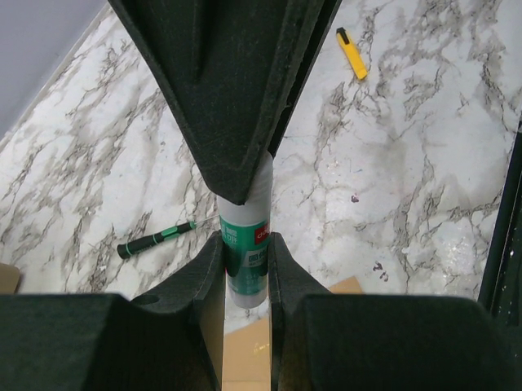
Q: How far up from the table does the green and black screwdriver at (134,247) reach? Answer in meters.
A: 0.017
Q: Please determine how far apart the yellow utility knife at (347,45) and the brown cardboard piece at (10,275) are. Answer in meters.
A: 0.541
